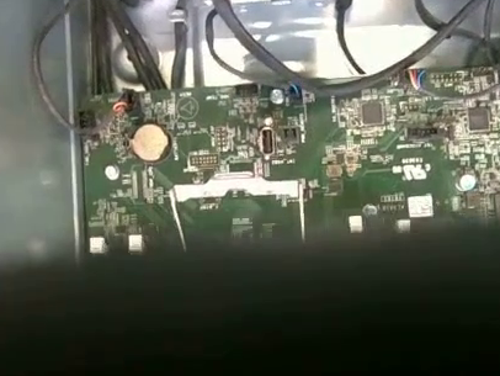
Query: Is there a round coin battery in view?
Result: Yep
